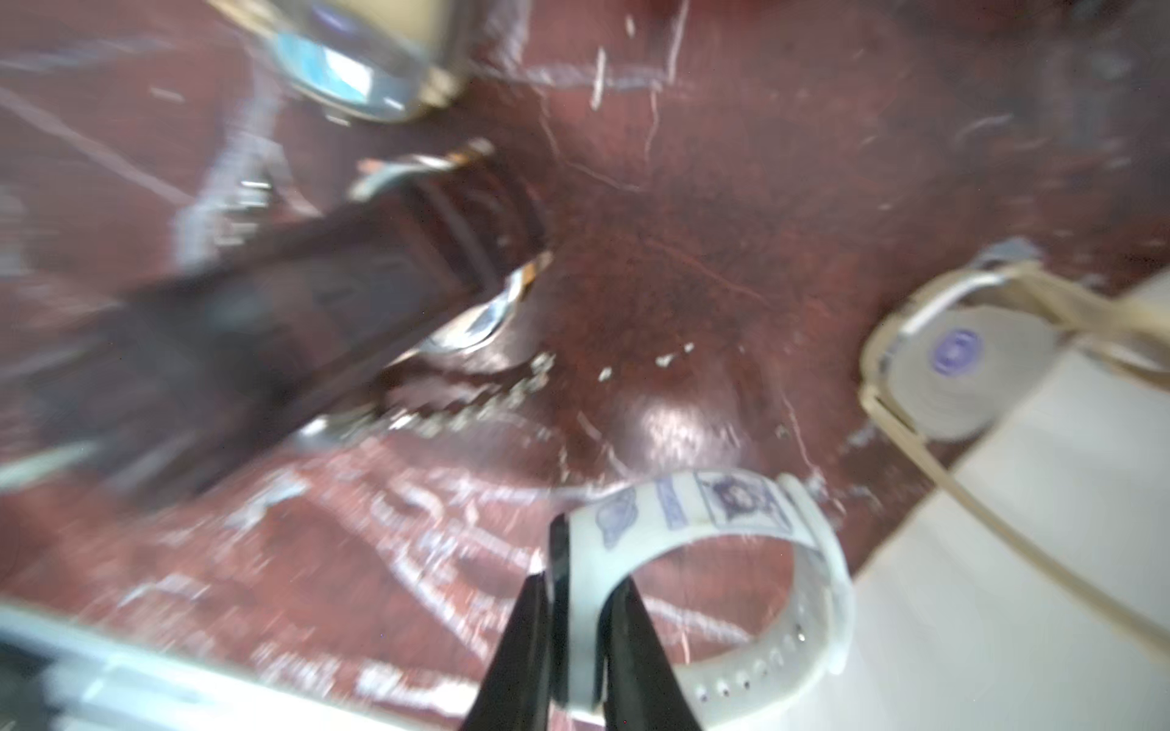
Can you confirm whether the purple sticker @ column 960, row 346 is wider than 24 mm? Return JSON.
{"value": false}

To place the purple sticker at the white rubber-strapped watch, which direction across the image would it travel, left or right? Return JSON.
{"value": "left"}

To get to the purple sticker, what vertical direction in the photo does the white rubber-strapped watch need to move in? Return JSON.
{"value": "up"}

